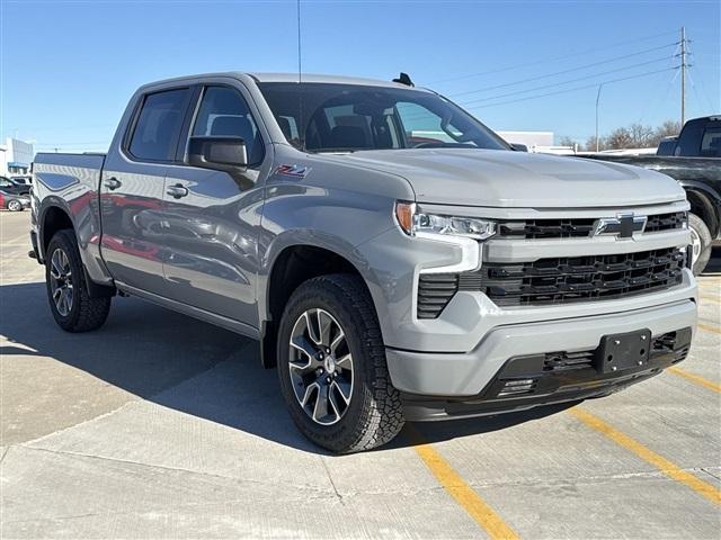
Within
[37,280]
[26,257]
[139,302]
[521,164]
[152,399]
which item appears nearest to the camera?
[521,164]

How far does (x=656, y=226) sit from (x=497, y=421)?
1445 millimetres

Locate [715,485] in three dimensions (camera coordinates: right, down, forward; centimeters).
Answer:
(168, 102, 361)

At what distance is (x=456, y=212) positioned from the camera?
3.35 metres

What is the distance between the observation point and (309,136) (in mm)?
4477

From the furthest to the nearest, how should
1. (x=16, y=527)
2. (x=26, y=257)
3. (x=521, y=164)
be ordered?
(x=26, y=257) > (x=521, y=164) > (x=16, y=527)

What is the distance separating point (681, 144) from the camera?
10875mm

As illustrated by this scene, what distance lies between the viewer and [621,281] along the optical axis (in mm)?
3654

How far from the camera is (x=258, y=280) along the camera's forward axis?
428 cm

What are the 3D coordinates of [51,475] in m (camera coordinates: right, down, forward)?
(-1.51, 1.00, 3.71)

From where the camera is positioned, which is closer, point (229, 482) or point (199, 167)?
point (229, 482)

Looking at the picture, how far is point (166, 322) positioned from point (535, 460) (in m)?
4.41

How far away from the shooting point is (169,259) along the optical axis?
5086 millimetres

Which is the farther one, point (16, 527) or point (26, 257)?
point (26, 257)

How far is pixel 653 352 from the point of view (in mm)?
3760

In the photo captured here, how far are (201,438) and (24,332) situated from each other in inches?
135

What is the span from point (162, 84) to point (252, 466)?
317 centimetres

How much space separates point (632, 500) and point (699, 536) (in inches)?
14.1

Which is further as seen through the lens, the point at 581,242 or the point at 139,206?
the point at 139,206

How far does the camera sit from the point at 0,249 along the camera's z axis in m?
15.6

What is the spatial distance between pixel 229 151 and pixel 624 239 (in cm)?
214

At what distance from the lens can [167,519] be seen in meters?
3.24

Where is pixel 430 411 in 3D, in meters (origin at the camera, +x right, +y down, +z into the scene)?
(0.33, 0.65, 3.53)
